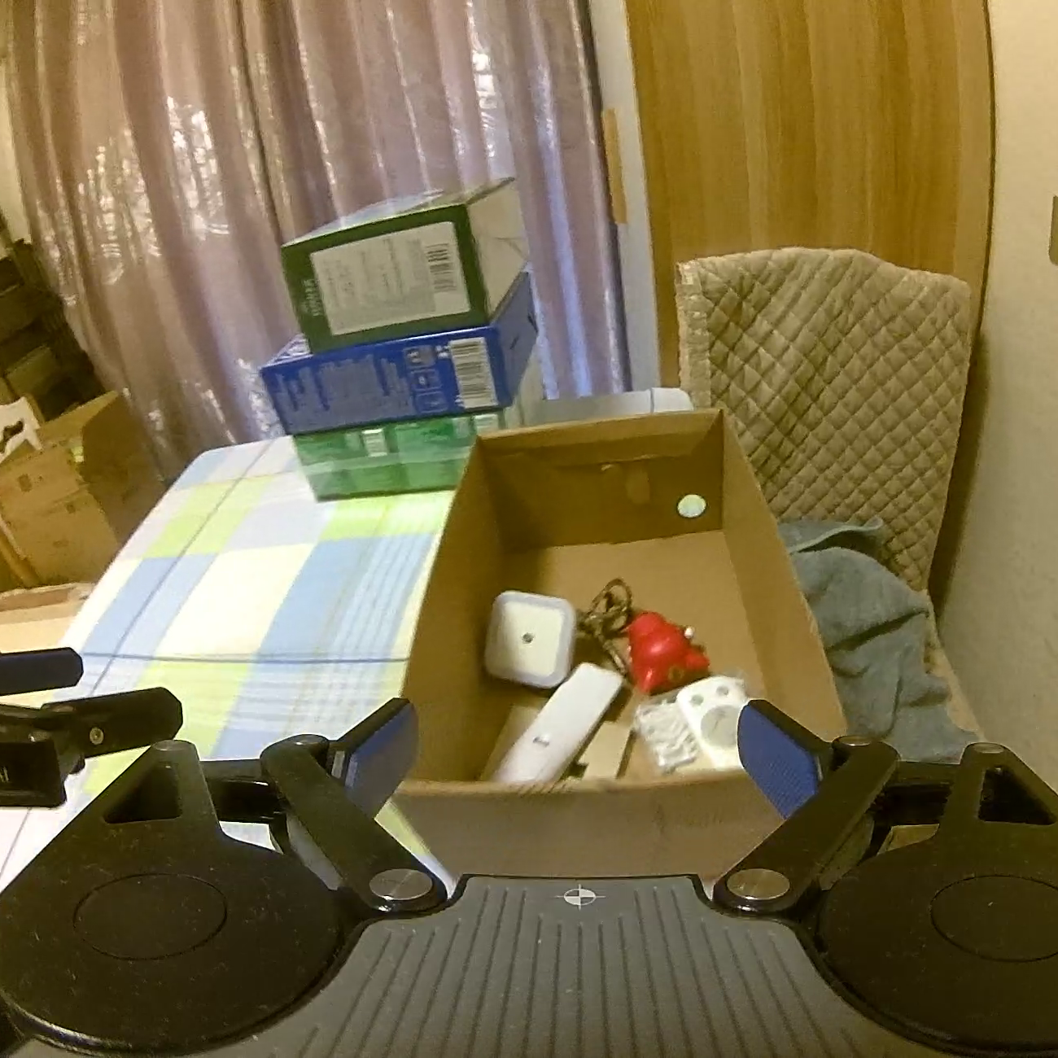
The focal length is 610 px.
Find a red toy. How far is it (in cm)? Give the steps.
Position in the image: (662, 652)
Edges: (628, 658), (693, 642)
Size in pixels = √((693 - 628)² + (658 - 642)²) = 67 px
Real size ≈ 4.7 cm
Depth = focal length × real size / size in pixels = 610 × 4.7 / 67 = 42.8 cm
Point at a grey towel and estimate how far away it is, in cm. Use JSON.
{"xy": [874, 619], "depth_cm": 72.1}
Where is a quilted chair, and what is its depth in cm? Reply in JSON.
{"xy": [825, 367], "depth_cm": 71.8}
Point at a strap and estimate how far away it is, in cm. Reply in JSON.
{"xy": [609, 611], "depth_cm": 46.8}
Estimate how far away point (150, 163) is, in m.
1.14
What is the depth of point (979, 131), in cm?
53.0
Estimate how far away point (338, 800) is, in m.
0.07
